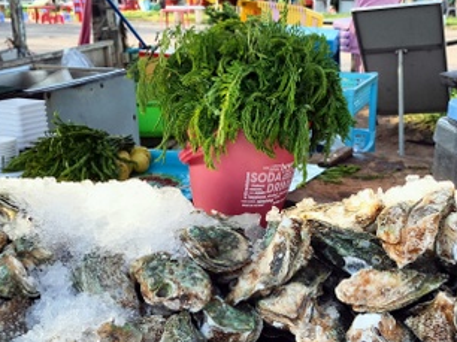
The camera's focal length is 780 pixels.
Query: How far does the pink bucket lie from the point of view of this shot?
[1] 88.8 cm [2] 59.7 cm
Result: 1
Query: Estimate the real-world distance between the pink bucket at x=241, y=179 and the green herb bunch at x=245, y=88.
[1] 6.1 cm [2] 3.4 cm [3] 19.6 cm [4] 10.9 cm
Result: 4
Query: Where along the depth axis is the green herb bunch at x=245, y=88, counting from the camera?
[1] 83.5 cm [2] 50.4 cm
Result: 1
